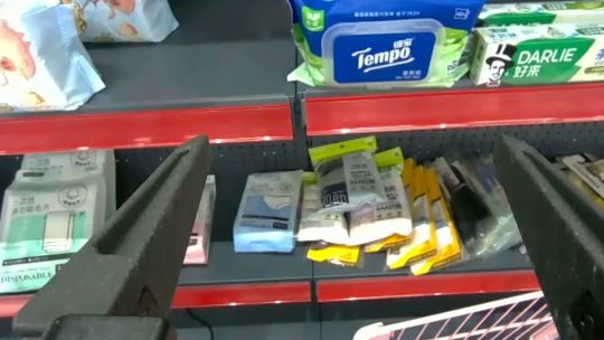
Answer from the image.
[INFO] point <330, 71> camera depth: 37 cm
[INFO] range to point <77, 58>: 41 cm
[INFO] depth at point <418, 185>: 76 cm
